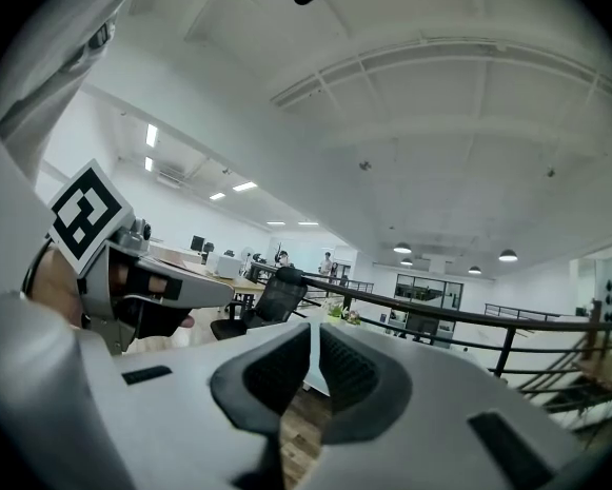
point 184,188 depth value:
511.2 centimetres
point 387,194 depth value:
380.0 centimetres
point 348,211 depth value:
424.8 centimetres
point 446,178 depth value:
253.8 centimetres
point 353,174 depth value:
349.5 centimetres
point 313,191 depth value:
309.1 centimetres
